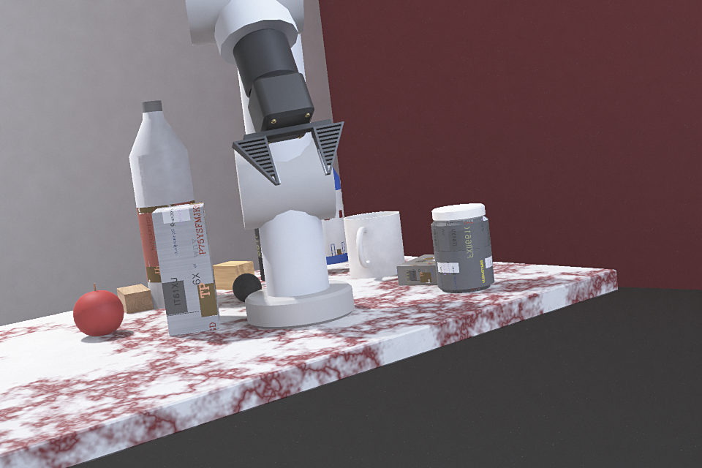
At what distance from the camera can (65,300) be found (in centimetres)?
445.6

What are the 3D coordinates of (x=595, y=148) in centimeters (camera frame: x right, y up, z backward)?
(129.0, 44.9, -459.2)

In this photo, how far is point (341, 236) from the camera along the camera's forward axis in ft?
5.140

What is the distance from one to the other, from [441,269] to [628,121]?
3576 mm

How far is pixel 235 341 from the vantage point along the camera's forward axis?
1032mm

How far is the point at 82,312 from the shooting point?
1134 mm

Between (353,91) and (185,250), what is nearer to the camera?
(185,250)

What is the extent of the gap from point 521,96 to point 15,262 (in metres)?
2.808

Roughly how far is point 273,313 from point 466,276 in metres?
0.265

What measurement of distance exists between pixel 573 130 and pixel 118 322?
12.707 feet

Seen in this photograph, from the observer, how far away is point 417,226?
5516 mm

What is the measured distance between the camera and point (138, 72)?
477.8 cm

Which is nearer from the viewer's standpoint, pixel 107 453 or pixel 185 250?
pixel 107 453

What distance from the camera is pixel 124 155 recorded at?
4.711 metres

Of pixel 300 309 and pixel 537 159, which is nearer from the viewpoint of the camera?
pixel 300 309

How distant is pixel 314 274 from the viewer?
43.09 inches

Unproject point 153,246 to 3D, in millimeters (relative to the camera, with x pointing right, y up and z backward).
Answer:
(-297, -19, -1306)
